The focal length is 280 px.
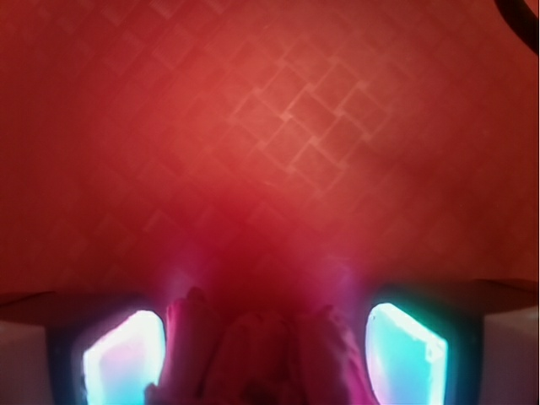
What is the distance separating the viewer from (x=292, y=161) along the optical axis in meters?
0.064

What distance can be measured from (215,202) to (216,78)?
0.028 metres

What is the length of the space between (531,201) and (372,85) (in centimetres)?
5.1

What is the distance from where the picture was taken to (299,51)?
6.2 centimetres

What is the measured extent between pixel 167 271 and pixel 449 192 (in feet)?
0.228

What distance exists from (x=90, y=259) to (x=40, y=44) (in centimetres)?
5.4

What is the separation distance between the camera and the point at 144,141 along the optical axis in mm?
63

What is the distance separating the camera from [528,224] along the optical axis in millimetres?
65

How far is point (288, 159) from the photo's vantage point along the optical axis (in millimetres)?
64

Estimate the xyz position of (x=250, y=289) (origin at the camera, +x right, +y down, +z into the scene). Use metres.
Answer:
(-0.002, 0.020, 0.065)

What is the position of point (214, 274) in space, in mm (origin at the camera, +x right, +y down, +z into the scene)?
(-10, 16, 65)

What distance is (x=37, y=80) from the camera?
6.2 cm

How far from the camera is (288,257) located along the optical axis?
0.065 m

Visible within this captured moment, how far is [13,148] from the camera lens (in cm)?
6.3

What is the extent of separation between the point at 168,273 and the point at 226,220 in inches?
0.73

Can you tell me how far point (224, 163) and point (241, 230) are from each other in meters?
0.016

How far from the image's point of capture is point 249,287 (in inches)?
2.57

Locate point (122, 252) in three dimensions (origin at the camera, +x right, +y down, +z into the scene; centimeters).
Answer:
(-3.2, 1.1, 6.5)
